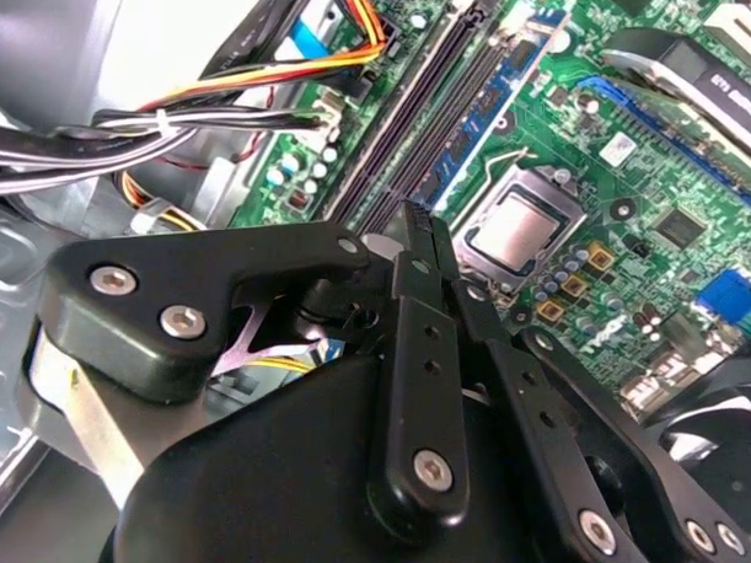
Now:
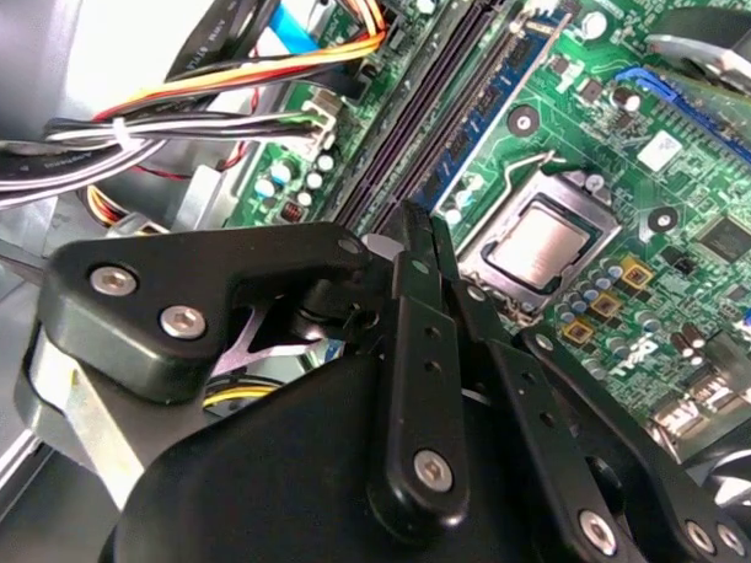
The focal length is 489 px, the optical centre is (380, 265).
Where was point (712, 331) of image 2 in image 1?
[668, 311]
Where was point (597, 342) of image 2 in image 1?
[568, 321]
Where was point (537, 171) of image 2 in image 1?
[513, 165]
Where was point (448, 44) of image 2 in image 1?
[436, 55]
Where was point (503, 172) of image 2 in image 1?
[484, 166]
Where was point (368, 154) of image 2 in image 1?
[367, 147]
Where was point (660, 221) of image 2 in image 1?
[620, 211]
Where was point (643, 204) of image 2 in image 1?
[605, 196]
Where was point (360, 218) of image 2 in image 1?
[359, 206]
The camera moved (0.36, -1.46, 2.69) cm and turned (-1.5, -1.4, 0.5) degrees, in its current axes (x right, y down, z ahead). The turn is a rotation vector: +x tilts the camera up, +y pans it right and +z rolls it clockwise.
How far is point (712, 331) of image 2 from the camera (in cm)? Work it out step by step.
Same point in image 1: (668, 311)
Lens distortion: small
With the camera's turn undone = (668, 311) rotated by (1.5, 1.4, -0.5) degrees = (684, 296)
Disparity in y = 296 − 331 = -35 px
Pixels from centre = 296 − 265 = 31 px
Depth = (focal length × move down − pixels from centre × move ahead) ÷ disparity = (489 × (-1.46) − 31 × 2.69) ÷ (-35) = (-713.94 − 83.39) ÷ (-35) = -797.33 ÷ (-35) = 22.8 cm
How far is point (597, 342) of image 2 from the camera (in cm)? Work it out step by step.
Same point in image 1: (568, 321)
Lens distortion: small
With the camera's turn undone = (568, 321) rotated by (1.5, 1.4, -0.5) degrees = (582, 307)
Disparity in y = 307 − 342 = -35 px
Pixels from centre = 307 − 265 = 42 px
Depth = (focal length × move down − pixels from centre × move ahead) ÷ disparity = (489 × (-1.46) − 42 × 2.69) ÷ (-35) = (-713.94 − 112.98) ÷ (-35) = -826.92 ÷ (-35) = 23.6 cm
